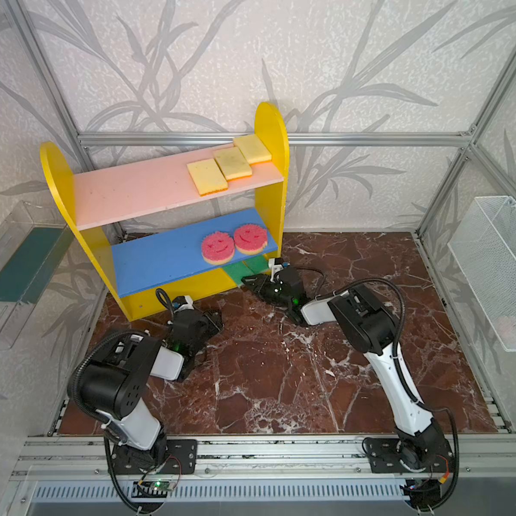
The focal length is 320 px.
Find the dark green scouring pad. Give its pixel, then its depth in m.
(21, 287), 0.611 m
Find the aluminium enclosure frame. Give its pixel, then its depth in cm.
(447, 137), 96.9 cm
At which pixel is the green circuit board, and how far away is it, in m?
(140, 488), 0.720 m
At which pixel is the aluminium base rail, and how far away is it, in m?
(334, 457), 0.766 m
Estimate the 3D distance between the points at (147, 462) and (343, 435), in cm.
46.8
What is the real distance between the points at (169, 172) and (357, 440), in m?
0.82
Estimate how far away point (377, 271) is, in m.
1.11
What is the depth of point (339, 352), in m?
0.93
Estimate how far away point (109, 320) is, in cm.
99.6
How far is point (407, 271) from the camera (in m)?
1.12
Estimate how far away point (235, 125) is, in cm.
95.5
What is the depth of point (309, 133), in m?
0.97
